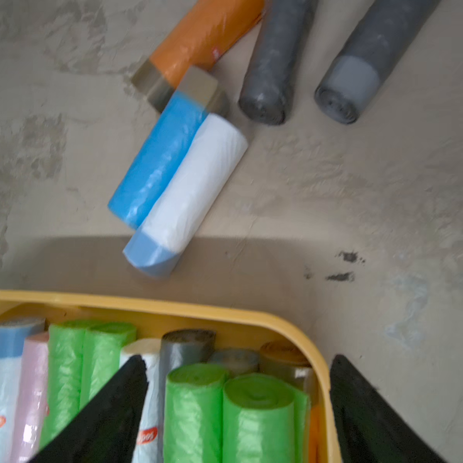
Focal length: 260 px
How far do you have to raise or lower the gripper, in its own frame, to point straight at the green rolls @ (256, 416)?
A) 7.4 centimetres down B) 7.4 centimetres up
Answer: A) 7.4 centimetres down
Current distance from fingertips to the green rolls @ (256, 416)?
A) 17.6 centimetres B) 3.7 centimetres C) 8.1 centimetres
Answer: C) 8.1 centimetres
